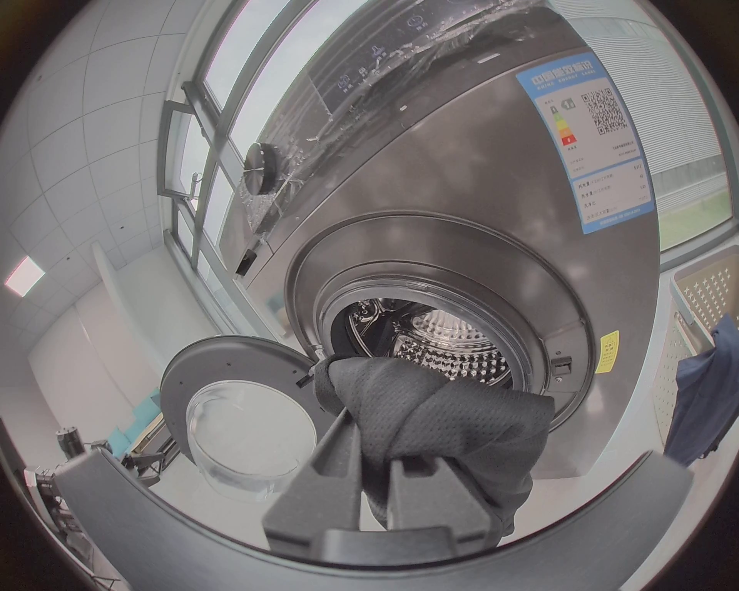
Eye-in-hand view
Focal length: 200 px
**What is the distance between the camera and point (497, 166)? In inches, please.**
4

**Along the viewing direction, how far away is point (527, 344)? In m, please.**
0.16

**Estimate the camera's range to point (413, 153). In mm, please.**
120

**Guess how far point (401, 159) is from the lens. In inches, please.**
5

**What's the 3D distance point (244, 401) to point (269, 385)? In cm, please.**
6

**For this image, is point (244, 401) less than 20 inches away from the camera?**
yes

